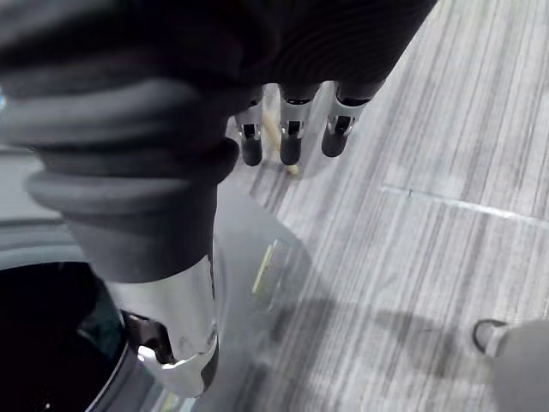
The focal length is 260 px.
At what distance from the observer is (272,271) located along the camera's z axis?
51.4 centimetres

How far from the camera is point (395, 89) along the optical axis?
0.66 metres

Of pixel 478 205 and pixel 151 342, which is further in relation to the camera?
pixel 478 205

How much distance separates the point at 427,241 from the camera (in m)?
0.52

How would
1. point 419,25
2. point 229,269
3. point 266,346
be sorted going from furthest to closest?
point 266,346 → point 229,269 → point 419,25

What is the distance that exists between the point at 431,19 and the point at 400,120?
0.32m

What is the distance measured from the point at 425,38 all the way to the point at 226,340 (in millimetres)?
861

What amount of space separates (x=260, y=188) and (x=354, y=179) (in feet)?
0.81

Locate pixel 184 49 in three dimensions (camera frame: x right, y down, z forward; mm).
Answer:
(-14, -28, 43)

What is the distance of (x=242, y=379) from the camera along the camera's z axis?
0.53m

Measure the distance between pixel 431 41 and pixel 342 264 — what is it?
2.046 feet

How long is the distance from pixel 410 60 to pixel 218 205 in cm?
67.7

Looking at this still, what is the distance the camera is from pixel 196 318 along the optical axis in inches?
2.73

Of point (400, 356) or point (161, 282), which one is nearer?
point (161, 282)

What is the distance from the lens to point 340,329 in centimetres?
53.0

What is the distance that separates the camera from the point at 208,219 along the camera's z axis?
0.06 meters

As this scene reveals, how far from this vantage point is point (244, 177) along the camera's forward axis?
0.75 m

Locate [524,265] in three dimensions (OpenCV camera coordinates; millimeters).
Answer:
(456, 89, 452)

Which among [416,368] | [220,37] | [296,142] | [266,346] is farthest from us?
[266,346]

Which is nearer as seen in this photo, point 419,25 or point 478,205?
point 419,25

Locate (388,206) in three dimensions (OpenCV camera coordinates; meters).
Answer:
(0.267, -0.020, 0.572)

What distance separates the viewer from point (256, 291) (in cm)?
46.9

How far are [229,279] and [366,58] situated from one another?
347 mm
